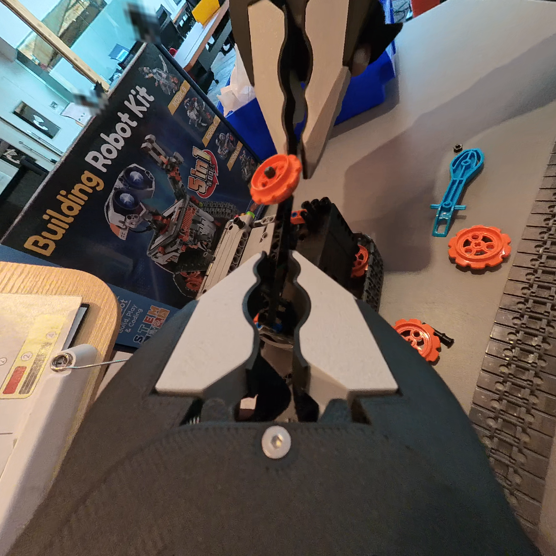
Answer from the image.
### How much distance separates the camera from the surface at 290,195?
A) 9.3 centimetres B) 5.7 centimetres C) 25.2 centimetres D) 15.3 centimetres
D

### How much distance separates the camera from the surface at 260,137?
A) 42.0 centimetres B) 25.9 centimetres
A

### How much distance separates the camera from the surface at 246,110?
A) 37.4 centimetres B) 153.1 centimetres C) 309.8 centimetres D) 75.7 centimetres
A

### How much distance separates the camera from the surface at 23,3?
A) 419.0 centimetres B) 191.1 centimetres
A

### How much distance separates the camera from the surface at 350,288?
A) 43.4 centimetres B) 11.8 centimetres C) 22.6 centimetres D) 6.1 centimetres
C

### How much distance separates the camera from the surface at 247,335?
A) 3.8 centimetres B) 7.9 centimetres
B

